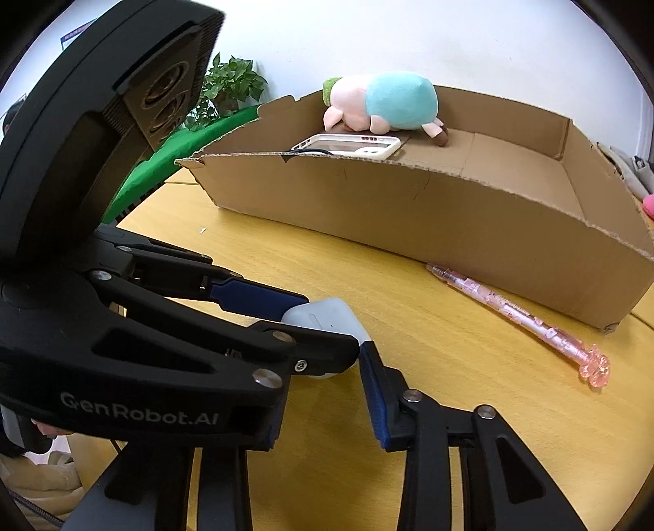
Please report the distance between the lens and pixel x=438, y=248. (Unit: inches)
The camera is 5.9 in from pixel x=438, y=248.

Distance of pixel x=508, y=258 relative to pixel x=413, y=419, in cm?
About 11.1 cm apart.

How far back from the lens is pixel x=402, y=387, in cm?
The camera is 8.4 cm from pixel x=402, y=387.

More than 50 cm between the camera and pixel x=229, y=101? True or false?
true

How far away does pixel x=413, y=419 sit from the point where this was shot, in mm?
The camera is 68 mm from pixel x=413, y=419.

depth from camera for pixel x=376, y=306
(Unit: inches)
About 6.3 in from the camera.

